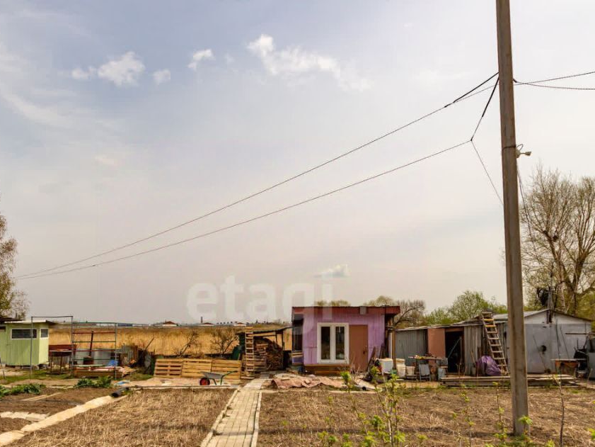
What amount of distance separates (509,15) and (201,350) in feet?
111

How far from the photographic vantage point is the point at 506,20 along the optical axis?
10.5 m

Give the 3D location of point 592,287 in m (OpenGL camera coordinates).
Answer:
(20.85, -4.54, -38.79)

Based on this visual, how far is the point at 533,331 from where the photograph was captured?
24.1m

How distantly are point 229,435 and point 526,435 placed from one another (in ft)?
23.4

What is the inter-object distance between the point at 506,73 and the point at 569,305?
1309 inches

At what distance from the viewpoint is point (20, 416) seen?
38.6 ft

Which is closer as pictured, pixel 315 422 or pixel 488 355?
pixel 315 422

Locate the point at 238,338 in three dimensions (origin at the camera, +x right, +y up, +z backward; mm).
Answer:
(-4019, -7741, -34926)

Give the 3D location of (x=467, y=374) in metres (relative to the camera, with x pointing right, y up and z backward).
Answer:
(7.60, -6.80, -24.20)

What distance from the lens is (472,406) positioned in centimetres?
1425

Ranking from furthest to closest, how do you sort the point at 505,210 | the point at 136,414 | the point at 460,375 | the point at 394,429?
the point at 460,375
the point at 136,414
the point at 505,210
the point at 394,429

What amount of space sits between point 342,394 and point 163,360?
11018 mm

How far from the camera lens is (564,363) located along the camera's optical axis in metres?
21.6

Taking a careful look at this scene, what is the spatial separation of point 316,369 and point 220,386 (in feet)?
18.5

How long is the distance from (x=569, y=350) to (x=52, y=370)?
24776 mm

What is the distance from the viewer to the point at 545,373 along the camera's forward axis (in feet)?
75.4

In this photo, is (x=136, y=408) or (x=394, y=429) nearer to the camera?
(x=394, y=429)

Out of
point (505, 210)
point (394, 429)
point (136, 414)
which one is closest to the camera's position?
point (394, 429)

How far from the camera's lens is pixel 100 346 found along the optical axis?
4394 centimetres

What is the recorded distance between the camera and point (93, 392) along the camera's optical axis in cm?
1701

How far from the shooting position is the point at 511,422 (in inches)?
449
